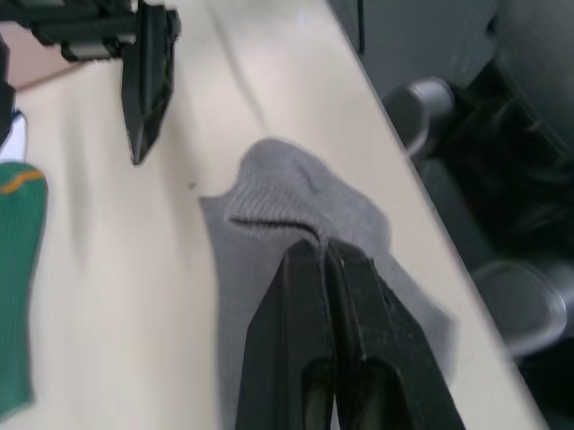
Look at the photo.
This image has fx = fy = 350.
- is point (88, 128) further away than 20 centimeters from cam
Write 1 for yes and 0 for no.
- 1
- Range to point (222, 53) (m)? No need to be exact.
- 0.33 meters
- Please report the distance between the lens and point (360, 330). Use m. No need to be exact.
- 0.06 meters
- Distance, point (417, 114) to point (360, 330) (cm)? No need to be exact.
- 43 centimeters
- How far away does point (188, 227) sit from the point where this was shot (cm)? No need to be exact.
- 26 centimeters
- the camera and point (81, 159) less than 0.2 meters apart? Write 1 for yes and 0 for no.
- 0
